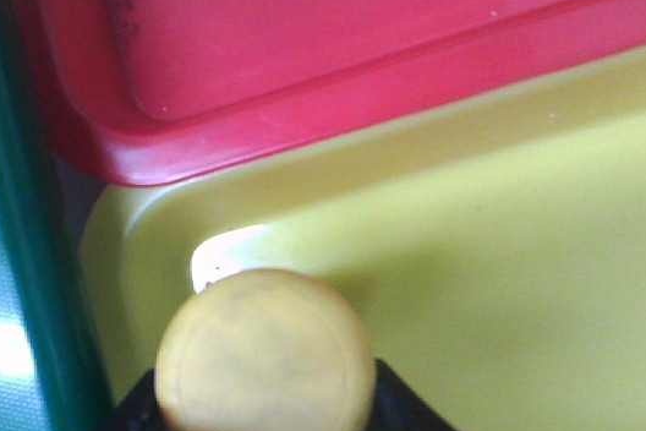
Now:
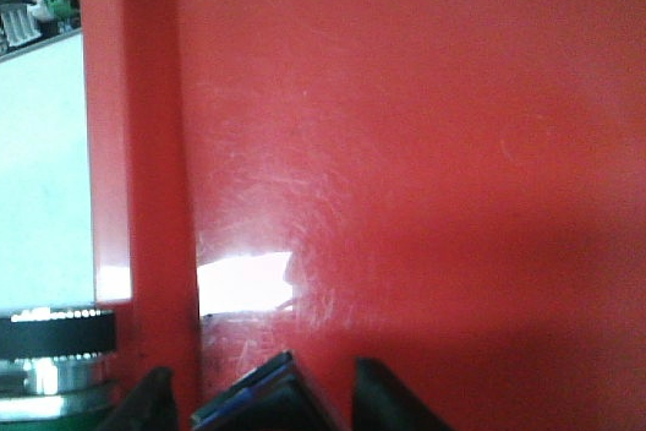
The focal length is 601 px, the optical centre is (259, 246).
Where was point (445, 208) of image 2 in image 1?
out of view
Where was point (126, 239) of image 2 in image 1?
out of view
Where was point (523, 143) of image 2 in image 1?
out of view
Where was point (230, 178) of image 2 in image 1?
out of view
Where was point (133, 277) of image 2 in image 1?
out of view
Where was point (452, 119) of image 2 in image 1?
out of view
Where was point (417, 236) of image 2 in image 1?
out of view
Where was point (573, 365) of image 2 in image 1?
out of view
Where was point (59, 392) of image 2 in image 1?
out of view
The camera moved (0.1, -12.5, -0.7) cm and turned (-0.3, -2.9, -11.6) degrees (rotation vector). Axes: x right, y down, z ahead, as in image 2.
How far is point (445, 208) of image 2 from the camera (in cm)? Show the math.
Same point in image 1: out of view, so can't triangulate
Depth by eye ≈ 20.2 cm
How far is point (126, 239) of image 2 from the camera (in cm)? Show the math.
Same point in image 1: out of view, so can't triangulate
Depth by eye ≈ 18.3 cm
